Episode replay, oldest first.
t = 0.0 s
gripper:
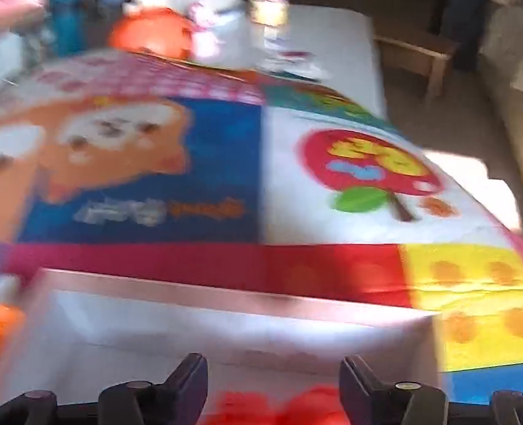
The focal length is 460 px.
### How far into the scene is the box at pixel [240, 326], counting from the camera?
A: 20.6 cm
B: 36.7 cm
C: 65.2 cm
A

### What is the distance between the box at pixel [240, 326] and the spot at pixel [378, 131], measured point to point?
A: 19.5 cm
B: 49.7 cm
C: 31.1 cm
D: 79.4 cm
C

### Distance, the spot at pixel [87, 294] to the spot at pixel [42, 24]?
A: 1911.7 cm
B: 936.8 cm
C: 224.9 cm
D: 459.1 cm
C

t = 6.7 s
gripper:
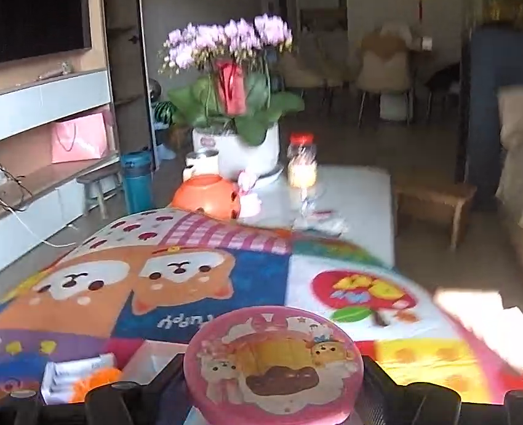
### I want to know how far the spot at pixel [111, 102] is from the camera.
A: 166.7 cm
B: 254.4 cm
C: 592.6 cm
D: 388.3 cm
B

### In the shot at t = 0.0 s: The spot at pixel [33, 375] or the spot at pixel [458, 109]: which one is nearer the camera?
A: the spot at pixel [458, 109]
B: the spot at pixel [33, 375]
B

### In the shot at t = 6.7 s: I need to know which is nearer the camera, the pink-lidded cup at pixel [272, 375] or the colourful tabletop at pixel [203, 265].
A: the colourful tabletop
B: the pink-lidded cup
B

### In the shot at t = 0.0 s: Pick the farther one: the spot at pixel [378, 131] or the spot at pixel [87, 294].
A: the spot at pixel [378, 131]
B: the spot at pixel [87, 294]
A

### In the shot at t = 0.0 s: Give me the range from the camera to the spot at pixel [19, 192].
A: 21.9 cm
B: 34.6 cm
B

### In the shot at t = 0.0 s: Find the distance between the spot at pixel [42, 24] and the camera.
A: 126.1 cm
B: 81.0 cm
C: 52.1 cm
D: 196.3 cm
D

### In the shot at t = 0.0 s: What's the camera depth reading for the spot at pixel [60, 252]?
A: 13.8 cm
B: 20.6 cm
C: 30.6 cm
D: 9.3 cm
C

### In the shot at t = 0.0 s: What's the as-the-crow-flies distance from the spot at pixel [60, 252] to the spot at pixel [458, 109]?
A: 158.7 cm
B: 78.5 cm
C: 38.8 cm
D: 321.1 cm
A

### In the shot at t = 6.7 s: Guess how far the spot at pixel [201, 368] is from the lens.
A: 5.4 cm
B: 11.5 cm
B

